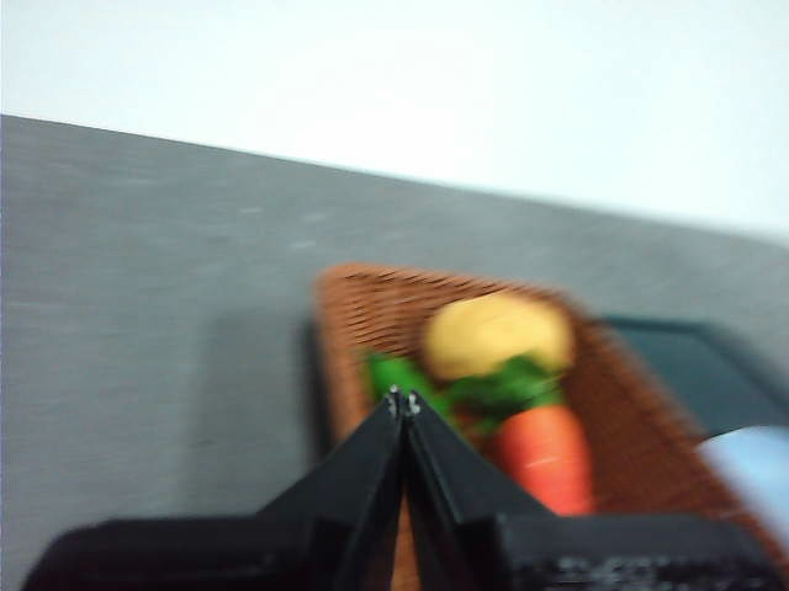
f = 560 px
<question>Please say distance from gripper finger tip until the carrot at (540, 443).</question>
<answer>6.8 inches</answer>
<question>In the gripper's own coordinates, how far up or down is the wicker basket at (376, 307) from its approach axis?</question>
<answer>Down 2.6 inches</answer>
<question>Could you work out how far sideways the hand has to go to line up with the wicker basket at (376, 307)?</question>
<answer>Left 0.7 inches</answer>
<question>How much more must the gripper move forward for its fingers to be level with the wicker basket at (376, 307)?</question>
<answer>9.3 inches</answer>
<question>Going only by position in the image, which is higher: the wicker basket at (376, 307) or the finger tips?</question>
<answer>The wicker basket at (376, 307)</answer>
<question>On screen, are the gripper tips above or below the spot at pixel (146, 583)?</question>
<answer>Above</answer>
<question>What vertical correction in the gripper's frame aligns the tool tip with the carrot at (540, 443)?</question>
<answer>Down 3.9 inches</answer>
